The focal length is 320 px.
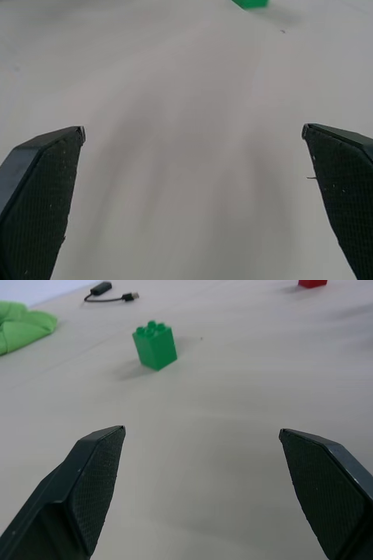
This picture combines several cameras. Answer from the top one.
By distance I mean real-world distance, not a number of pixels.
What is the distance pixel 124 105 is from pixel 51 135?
12.1cm

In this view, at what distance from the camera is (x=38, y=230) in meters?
0.070

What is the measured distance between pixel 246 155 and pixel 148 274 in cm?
8.4

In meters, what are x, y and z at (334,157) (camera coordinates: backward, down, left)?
(-0.087, 0.004, -0.039)

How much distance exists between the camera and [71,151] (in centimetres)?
9.1

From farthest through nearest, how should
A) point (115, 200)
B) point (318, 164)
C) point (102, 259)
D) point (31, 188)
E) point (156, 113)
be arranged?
1. point (156, 113)
2. point (115, 200)
3. point (102, 259)
4. point (318, 164)
5. point (31, 188)

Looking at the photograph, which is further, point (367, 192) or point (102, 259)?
point (102, 259)

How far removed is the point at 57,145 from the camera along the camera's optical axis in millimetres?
81

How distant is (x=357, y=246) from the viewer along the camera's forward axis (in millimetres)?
77

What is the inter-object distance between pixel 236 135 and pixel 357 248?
0.397 feet

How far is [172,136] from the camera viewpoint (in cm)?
18.9

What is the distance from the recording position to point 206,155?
0.181 m

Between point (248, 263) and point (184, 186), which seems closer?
point (248, 263)

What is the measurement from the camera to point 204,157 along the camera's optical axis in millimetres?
180

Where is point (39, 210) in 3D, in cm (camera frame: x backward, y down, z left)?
(-7.0, 1.5, 3.2)

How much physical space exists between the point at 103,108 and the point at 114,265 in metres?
0.099

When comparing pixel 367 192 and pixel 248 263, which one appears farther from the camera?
pixel 248 263

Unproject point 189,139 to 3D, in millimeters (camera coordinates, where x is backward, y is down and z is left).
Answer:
(-189, -1, -2)

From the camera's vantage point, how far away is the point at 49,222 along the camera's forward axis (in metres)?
0.075

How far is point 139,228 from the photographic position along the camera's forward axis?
0.147m

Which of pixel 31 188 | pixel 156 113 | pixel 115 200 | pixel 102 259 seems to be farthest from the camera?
pixel 156 113

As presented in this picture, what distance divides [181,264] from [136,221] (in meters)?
0.028

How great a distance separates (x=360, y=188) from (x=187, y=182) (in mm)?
101
